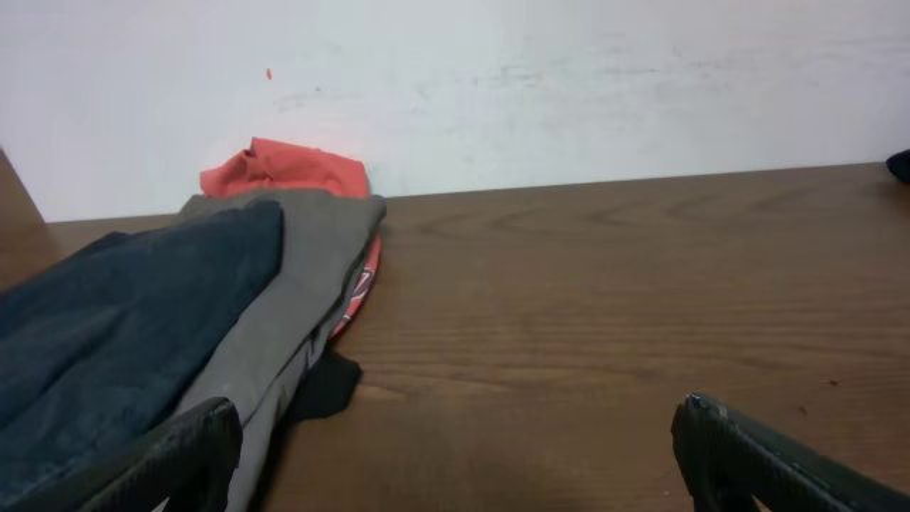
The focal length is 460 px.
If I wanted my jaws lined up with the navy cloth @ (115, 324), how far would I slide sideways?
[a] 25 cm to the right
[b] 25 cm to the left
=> [b] 25 cm to the left
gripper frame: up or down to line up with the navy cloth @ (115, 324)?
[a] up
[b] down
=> [b] down
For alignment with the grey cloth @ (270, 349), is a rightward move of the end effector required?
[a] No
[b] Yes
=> [a] No
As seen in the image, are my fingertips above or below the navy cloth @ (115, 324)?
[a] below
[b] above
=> [a] below
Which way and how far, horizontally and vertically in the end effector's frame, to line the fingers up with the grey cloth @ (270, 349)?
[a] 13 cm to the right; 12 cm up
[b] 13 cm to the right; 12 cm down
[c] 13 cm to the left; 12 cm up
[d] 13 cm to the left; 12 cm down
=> [d] 13 cm to the left; 12 cm down
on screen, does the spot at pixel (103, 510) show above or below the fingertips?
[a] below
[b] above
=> [a] below
